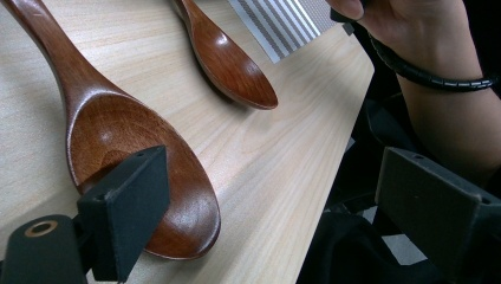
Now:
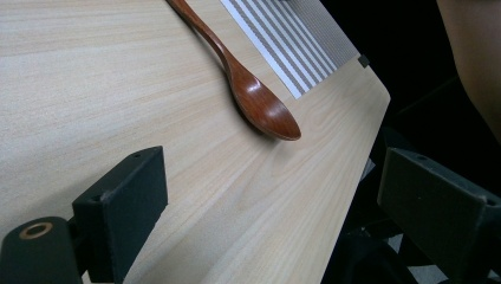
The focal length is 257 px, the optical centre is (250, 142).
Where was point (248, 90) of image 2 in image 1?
[214, 48]
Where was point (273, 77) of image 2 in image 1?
[247, 36]
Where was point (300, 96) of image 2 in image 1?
[279, 60]
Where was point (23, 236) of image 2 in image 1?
on the gripper
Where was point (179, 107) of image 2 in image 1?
[118, 63]
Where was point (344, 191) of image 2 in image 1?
[326, 168]
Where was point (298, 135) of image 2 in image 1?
[275, 104]
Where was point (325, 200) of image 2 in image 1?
[305, 179]
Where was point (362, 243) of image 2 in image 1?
[342, 221]
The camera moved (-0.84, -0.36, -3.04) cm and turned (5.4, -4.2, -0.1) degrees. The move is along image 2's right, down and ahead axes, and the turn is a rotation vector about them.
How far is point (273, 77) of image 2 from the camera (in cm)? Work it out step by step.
Match in image 1: (247, 36)
Lens distortion: small
Without the rotation = (247, 36) rotated by (-5.4, 4.2, 0.1) degrees = (266, 63)
Parallax in y = 63 - 77 = -14 px
Pixels from centre = 63 - 142 = -79 px
Depth = (focal length * move down - pixels from centre * move ahead) / parallax = (257 * (-0.36) - (-79) * (-3.04)) / (-14) = (-92.52 - 240.16) / (-14) = -332.68 / (-14) = 23.8 cm
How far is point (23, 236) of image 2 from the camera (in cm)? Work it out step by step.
Match in image 1: it moves with the camera, so can't triangulate
Estimated depth: about 5.5 cm
